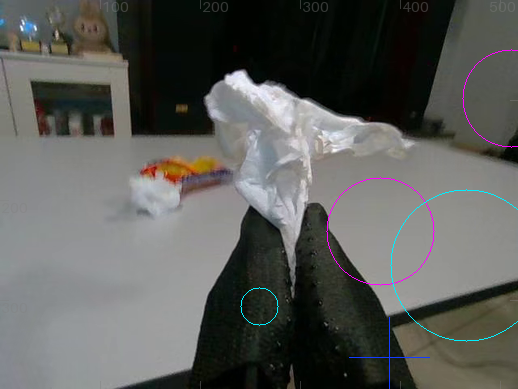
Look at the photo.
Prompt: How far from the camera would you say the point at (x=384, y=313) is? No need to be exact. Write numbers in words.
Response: Six centimetres

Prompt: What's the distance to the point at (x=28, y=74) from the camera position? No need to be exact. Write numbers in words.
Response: One hundred one centimetres

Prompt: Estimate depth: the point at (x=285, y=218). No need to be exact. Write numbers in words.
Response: Eight centimetres

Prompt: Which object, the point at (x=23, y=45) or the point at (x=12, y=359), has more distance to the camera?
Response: The point at (x=23, y=45)

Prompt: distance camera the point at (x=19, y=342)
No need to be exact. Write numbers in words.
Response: Twenty-two centimetres

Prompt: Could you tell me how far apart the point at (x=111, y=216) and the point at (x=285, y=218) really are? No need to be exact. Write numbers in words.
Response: Thirty-seven centimetres

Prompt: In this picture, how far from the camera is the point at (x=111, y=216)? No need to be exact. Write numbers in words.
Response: Thirty-nine centimetres

